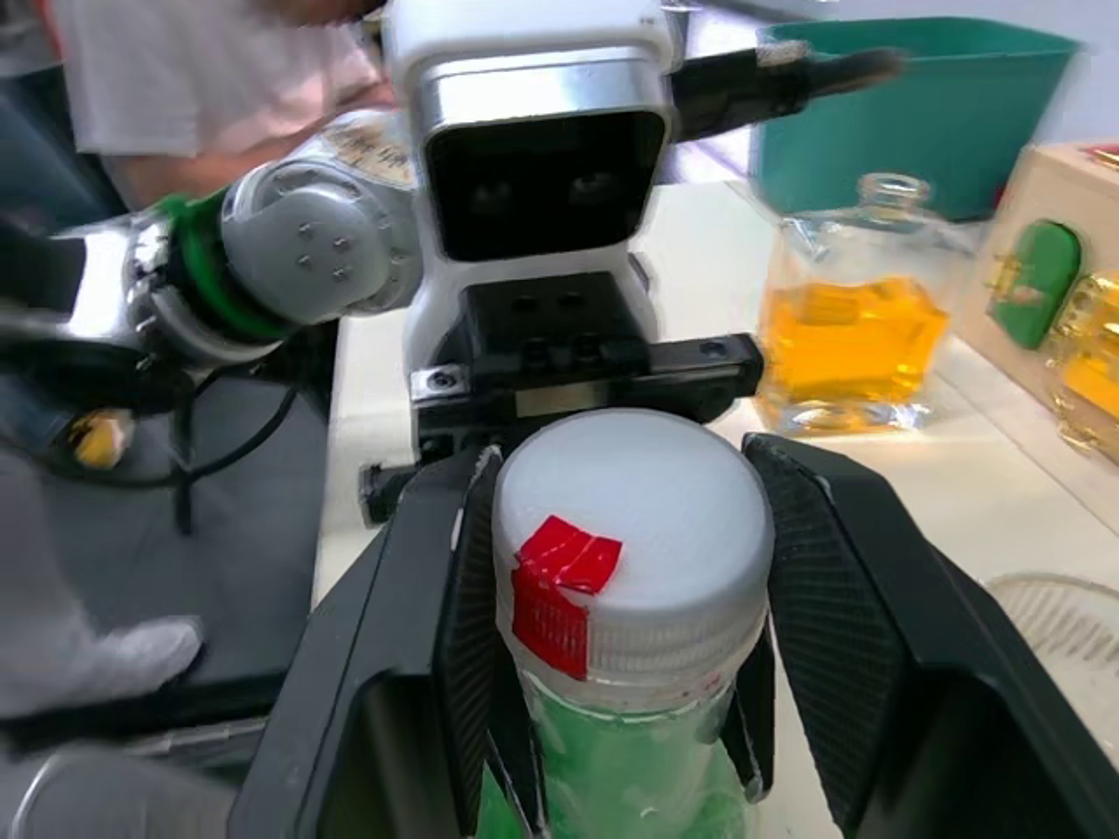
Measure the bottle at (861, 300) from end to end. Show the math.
True span ≈ 13.7 cm
Opposite edges: (837, 430), (885, 176)
Apparent span = sqrt((885 - 837)^2 + (430 - 176)^2) = 258 px
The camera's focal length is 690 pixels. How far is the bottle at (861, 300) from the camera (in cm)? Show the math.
Depth = focal length * true span / apparent span = 690 * 13.7 / 258 = 36.6 cm
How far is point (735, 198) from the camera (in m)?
0.683
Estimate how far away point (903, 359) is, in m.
0.371
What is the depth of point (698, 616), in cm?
7.6
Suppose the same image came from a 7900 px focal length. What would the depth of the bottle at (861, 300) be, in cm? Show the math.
Depth = focal length * true span / apparent span = 7900 * 13.7 / 258 = 419.5 cm
